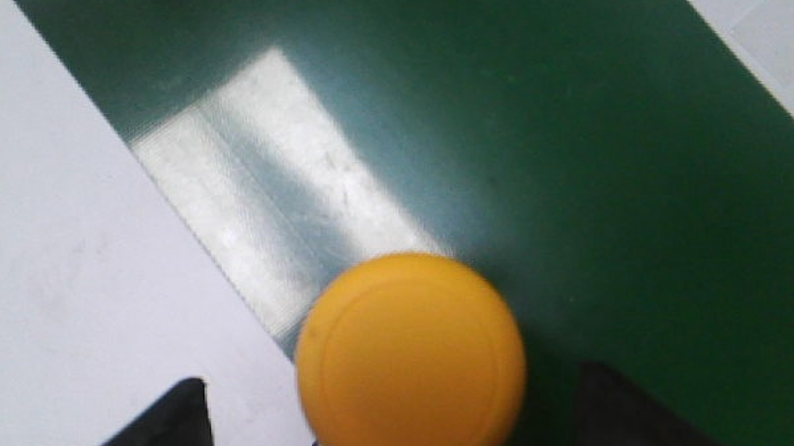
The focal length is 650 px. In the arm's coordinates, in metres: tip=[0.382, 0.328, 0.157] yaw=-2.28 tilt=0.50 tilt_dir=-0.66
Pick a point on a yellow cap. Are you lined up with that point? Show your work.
Yellow cap: at (412, 371)
Going straight down, the gripper lands at: (404, 422)
Error right in the image ≈ 0.002 m
Error up in the image ≈ 0.010 m
Image right, in the arm's axes = (cos(yaw), sin(yaw)) = (cos(-2.28), sin(-2.28)) = (-0.651, -0.759)
Image up, in the arm's axes = (-sin(yaw), cos(yaw)) = (0.759, -0.651)
Move = error right · image right + error up · image up = 0.002 · (-0.651, -0.759) + 0.010 · (0.759, -0.651) = (0.006, -0.008) m
Goal = tip + move = (0.382, 0.328) + (0.006, -0.008) = (0.388, 0.320) m
Length of the move = √(0.006² + (-0.008)²) = 0.010 m
Lined up (within 0.02 m)? 0.010 < 0.02, so yes
